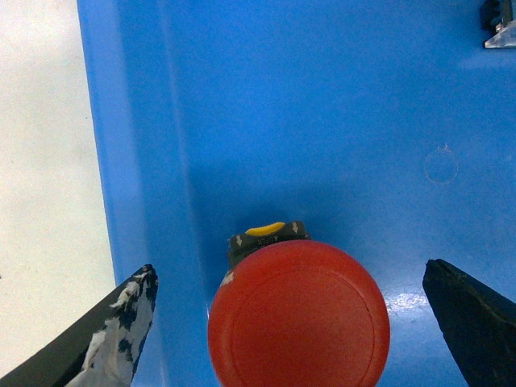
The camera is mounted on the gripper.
Query: What two moves in the plane perpendicular to the gripper's axis would put the TCP in line with the shallow blue tray? Round it.
Result: 1 inch to the right / 1 inch up.
Query: depth of the shallow blue tray
Round it.
Result: 6 inches.
Query: the depth at the red button? Round it.
Result: 3 inches.
